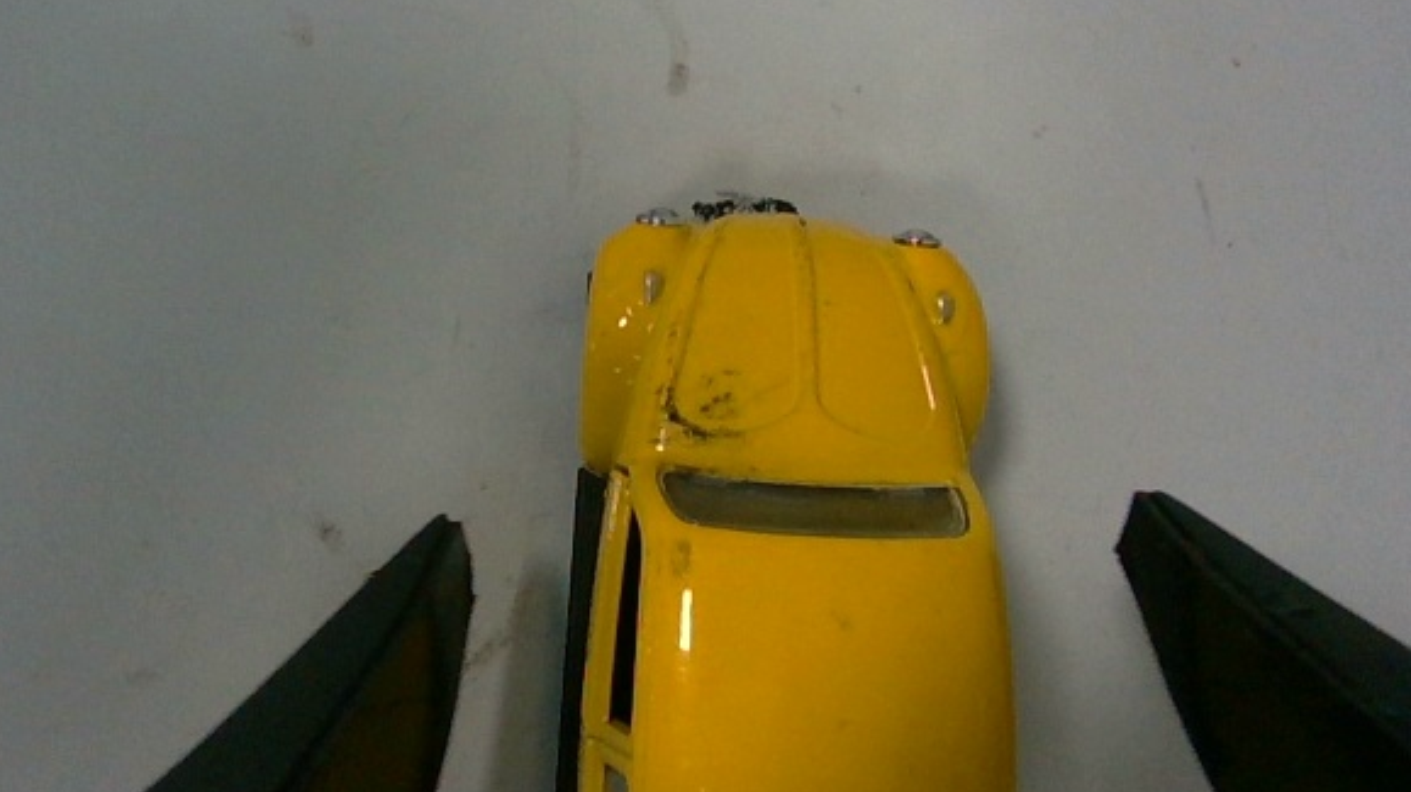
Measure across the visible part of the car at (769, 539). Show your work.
Real size ≈ 4.6 cm
Endpoints: (576, 539), (995, 539)
Size in pixels = 995 - 576 = 419 px
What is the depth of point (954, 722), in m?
0.092
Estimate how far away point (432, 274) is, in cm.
13.7
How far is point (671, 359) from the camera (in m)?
0.105
